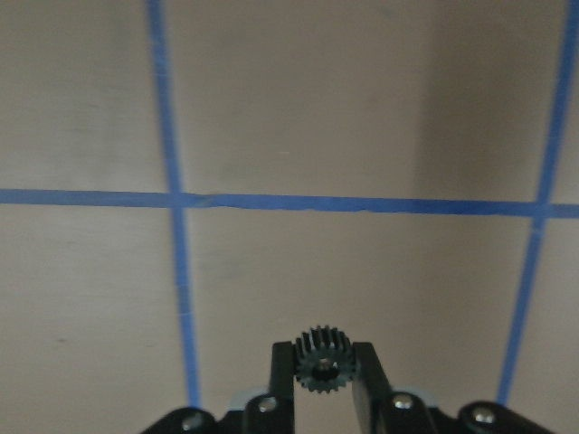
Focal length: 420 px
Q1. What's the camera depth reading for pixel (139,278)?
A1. That's 29.8 centimeters.

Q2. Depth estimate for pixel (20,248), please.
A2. Around 29.1 centimeters.

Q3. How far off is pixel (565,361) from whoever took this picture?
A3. Maybe 31.7 centimeters.

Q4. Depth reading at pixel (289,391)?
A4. About 11.9 centimeters.

